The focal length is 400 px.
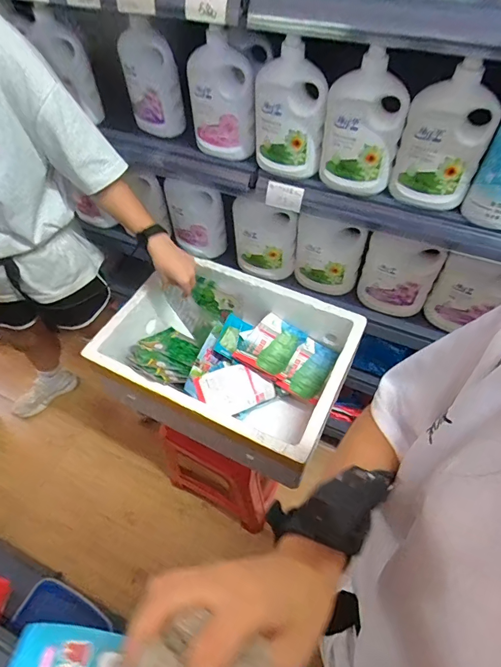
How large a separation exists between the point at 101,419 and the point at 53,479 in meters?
0.316

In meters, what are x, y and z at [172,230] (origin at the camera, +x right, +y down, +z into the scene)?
(-0.215, -0.285, 1.101)

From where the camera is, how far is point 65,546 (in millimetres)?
1318

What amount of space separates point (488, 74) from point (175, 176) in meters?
0.633

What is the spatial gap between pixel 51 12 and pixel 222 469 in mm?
1064

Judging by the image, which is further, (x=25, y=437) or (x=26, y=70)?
(x=25, y=437)

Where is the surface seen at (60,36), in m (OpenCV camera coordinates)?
(-0.378, -0.593, 0.797)

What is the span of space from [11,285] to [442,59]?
944mm

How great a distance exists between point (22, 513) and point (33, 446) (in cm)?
25.8

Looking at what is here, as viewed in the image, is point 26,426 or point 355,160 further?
point 26,426

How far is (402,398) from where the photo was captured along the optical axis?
379 mm

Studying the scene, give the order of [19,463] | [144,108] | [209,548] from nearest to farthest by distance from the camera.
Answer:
[144,108]
[209,548]
[19,463]

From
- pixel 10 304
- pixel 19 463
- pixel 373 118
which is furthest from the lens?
pixel 19 463

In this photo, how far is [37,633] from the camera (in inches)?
8.96

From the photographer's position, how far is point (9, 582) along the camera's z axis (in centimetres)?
114.9

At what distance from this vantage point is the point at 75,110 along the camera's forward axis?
0.734 m

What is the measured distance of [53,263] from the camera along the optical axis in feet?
3.073

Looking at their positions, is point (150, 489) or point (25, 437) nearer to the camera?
point (150, 489)

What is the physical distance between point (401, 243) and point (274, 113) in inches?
13.47

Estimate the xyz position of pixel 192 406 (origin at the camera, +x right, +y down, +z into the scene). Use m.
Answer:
(-0.111, 0.141, 0.773)

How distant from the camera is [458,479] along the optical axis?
0.886ft

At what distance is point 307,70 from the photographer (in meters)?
0.660

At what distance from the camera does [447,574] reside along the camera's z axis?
253mm
